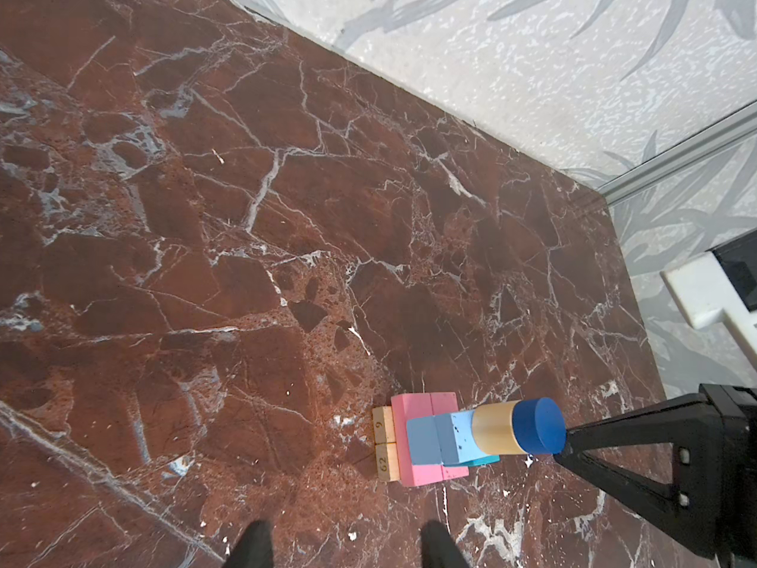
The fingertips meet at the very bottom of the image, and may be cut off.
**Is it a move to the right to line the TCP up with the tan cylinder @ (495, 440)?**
yep

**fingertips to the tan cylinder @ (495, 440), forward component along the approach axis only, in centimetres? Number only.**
12.7

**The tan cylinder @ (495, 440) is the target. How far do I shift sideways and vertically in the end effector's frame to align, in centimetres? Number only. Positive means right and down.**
(9.1, 8.8)

